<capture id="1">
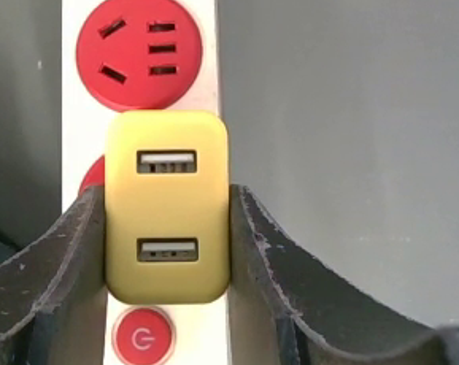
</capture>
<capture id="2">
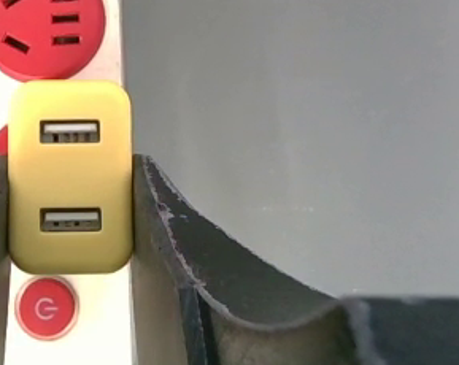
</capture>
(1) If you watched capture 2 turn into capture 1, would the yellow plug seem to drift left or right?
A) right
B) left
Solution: A
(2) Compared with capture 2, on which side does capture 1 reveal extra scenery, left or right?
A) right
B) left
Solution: B
